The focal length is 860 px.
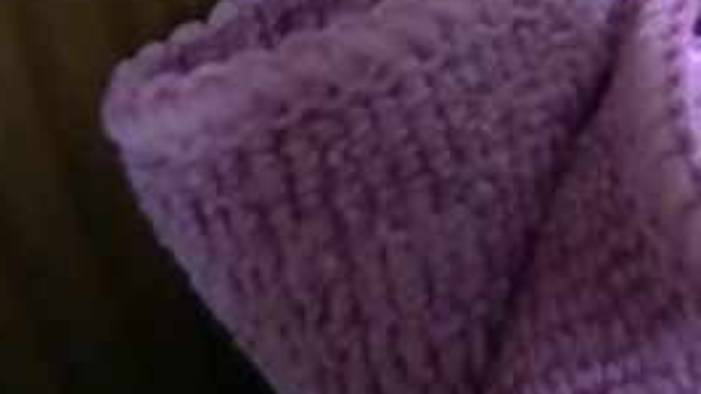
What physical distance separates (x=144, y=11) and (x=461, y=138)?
0.99 inches

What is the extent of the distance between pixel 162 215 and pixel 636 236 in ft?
0.112

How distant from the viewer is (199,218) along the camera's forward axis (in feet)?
0.207

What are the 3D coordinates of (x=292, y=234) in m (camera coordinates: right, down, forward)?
(-0.004, 0.003, 0.065)

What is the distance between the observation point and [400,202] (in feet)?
0.219

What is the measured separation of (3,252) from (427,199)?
1.17 inches

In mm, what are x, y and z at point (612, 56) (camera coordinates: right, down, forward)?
(22, -12, 71)

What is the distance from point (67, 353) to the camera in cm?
6.8

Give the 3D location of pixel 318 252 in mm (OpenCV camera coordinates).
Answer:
(-2, 4, 66)

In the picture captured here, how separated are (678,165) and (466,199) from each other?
1.7 centimetres

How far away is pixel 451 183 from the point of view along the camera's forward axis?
6.7 centimetres

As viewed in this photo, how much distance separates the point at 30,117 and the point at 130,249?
0.014 metres

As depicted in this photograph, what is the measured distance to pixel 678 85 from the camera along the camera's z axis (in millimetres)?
65

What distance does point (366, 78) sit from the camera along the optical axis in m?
0.064

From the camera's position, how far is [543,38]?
0.223ft

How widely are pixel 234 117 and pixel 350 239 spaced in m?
0.013

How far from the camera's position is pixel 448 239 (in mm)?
68

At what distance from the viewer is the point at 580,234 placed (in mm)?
66
